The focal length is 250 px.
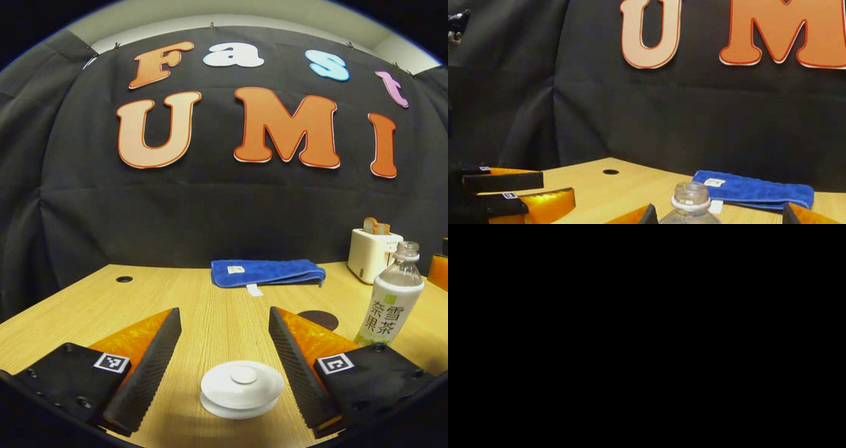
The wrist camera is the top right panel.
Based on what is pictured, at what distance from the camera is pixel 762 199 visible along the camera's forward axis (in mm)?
462

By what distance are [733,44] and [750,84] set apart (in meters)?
0.126

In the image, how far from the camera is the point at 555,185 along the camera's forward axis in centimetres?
61.9

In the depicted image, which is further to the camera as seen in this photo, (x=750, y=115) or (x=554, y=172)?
(x=554, y=172)

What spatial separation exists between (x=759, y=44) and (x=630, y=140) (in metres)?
0.537

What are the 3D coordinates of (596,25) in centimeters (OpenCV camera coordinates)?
(-22.5, -38.3, 91.5)

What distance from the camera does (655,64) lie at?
732 mm

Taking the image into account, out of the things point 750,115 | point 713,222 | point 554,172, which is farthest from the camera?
point 554,172

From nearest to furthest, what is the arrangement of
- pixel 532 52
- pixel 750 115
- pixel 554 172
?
1. pixel 750 115
2. pixel 554 172
3. pixel 532 52

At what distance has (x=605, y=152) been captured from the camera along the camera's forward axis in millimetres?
923

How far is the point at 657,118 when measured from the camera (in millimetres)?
754

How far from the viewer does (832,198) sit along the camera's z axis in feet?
1.451

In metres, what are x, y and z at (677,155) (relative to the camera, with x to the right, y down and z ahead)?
(0.089, 0.151, 0.728)

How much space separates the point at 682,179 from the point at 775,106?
14.15 inches

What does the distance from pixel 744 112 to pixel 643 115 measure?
0.329 metres

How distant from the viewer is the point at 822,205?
0.421 metres

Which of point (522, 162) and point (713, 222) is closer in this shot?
point (713, 222)

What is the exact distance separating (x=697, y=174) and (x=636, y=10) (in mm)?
635

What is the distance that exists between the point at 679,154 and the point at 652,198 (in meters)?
0.202

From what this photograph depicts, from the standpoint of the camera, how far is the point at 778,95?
51.6 cm

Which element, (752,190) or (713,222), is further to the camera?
(752,190)

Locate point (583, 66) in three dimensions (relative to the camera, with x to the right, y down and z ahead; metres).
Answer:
(-0.259, -0.195, 0.935)

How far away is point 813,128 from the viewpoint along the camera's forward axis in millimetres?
470
